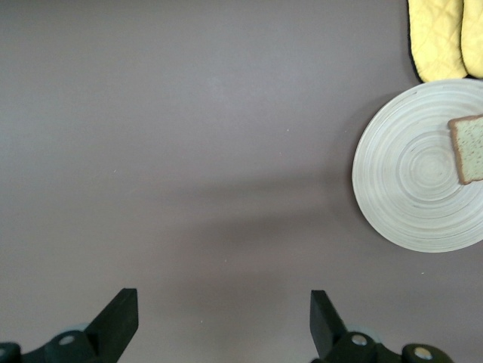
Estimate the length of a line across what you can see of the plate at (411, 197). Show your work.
Real size ~ 29.4 cm
Edge pixels: (417, 86), (417, 250)
Size in pixels = 250 - 86 = 164 px
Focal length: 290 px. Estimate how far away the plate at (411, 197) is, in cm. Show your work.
Distance from the camera = focal length * real size / size in pixels = 290 * 29.4 / 164 = 52.0 cm
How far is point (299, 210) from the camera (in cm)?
55.8
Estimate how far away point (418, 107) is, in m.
0.494
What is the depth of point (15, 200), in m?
0.587
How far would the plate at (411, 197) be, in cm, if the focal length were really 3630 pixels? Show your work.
Distance from the camera = focal length * real size / size in pixels = 3630 * 29.4 / 164 = 650.7 cm
